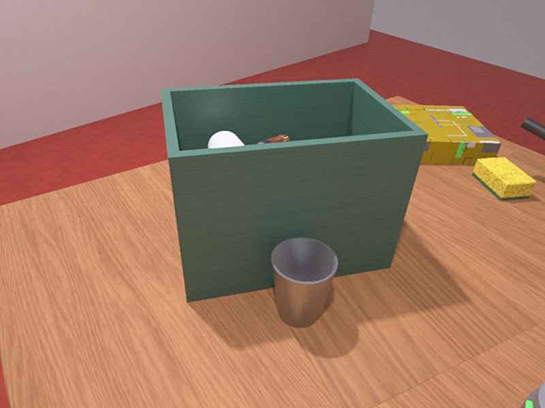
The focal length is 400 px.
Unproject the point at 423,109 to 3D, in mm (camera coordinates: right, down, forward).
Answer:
(364, -227, 975)

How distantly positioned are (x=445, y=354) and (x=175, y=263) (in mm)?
381

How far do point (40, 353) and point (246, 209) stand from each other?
0.29m

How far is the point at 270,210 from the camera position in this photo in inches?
19.02

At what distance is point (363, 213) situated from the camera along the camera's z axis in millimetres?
525

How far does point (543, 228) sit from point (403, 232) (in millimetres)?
252

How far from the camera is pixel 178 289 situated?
0.56 metres

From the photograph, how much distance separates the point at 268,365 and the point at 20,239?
0.44 metres

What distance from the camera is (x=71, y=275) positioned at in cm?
57.0

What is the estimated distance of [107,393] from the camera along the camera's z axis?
0.43 metres

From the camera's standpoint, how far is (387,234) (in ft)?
1.84

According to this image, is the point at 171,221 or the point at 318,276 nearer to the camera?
the point at 318,276

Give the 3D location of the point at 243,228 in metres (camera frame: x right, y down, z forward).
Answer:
(-0.035, 0.030, 0.489)

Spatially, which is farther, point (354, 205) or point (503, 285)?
point (503, 285)

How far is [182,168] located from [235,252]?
0.456 ft

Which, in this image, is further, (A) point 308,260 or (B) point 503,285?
(B) point 503,285

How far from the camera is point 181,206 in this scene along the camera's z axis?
0.45m

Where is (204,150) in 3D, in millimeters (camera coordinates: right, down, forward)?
(-72, -56, 424)

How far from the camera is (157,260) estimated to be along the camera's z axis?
0.60 metres

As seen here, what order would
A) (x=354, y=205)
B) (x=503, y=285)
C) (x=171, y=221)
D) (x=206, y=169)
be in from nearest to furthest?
1. (x=206, y=169)
2. (x=354, y=205)
3. (x=503, y=285)
4. (x=171, y=221)

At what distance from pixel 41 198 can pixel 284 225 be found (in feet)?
1.56

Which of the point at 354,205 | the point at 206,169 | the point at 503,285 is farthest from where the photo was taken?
the point at 503,285

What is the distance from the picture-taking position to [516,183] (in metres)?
0.74
